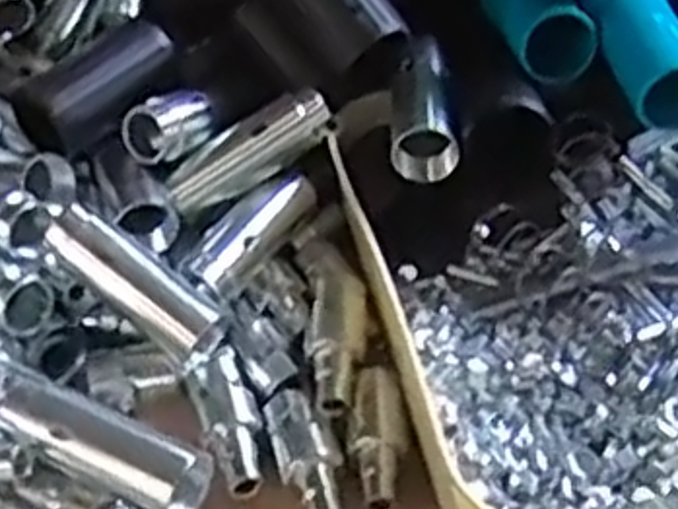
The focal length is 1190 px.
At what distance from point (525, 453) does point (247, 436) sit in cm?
9.6

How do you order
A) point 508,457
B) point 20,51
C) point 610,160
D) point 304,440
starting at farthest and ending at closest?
point 20,51
point 610,160
point 304,440
point 508,457

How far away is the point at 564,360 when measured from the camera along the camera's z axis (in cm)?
39.5

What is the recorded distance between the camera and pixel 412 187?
44.2 cm

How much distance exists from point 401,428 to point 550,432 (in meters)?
0.053

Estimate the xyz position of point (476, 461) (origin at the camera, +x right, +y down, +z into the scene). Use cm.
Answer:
(4.2, 6.3, 36.4)

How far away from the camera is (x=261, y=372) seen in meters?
0.429

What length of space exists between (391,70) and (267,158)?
60 millimetres

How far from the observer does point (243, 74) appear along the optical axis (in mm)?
491

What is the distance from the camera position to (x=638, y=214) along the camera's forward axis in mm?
443

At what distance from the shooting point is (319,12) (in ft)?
1.492

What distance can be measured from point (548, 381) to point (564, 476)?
0.129ft

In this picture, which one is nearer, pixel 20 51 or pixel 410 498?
pixel 410 498

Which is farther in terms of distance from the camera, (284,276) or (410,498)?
(284,276)

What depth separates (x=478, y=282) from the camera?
0.440 metres

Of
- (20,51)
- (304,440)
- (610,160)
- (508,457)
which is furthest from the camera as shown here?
(20,51)

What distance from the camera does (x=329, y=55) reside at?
18.08 inches

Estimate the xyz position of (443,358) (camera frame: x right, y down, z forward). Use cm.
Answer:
(3.5, 3.5, 40.3)

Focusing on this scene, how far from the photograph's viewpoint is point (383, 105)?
1.521 ft

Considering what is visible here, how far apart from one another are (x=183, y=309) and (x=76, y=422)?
0.185 ft

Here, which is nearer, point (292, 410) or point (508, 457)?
point (508, 457)

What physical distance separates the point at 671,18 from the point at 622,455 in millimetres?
164

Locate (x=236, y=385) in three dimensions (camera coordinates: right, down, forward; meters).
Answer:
(-0.035, 0.045, 0.417)
